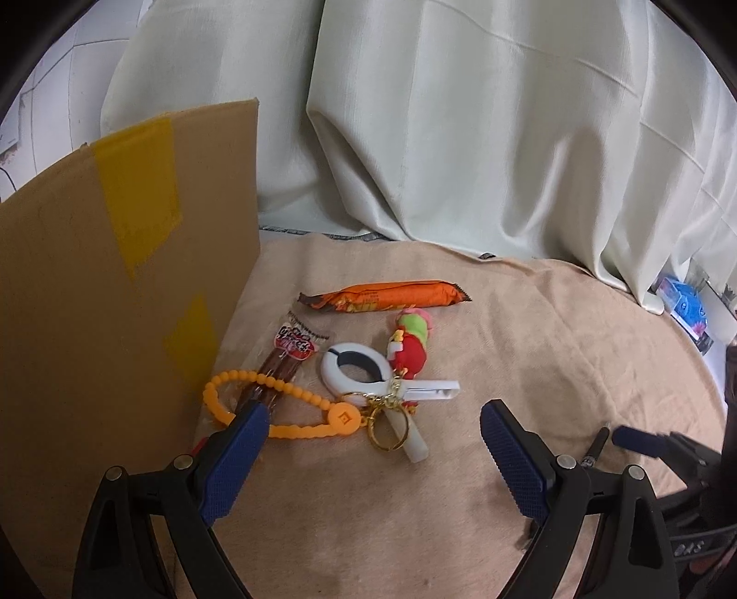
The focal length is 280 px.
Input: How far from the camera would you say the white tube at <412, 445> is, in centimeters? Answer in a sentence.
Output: The white tube at <412, 445> sits about 14.6 cm away.
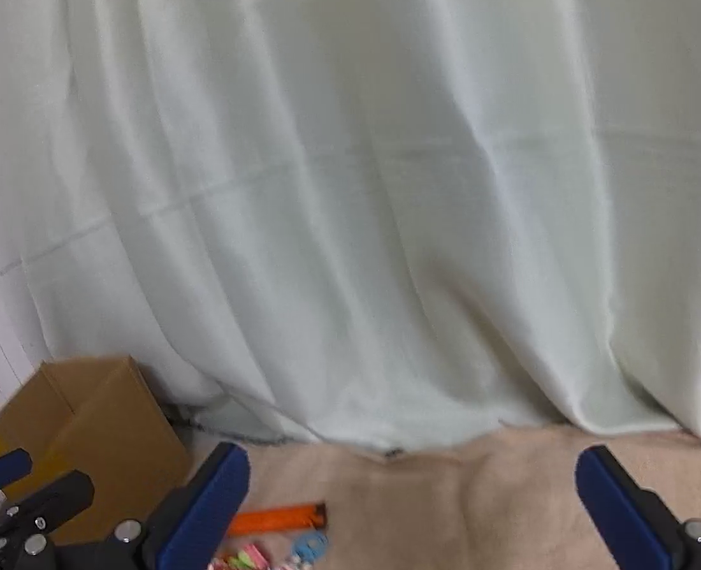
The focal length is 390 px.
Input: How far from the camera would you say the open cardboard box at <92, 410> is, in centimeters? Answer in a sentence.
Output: The open cardboard box at <92, 410> sits about 30.6 cm away.
